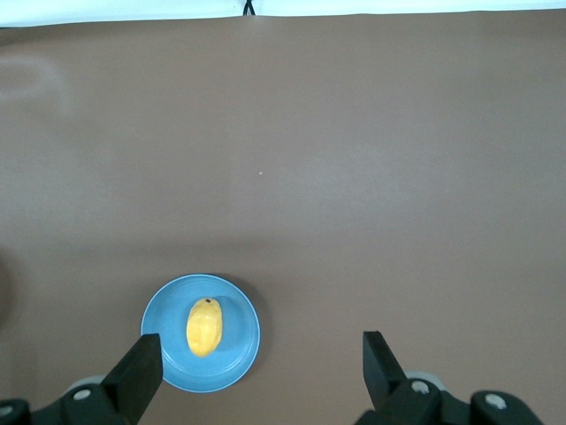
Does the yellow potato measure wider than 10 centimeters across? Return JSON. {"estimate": false}
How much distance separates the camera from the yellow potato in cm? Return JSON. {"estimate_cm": 52.3}
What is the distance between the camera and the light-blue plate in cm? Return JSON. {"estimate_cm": 57.9}
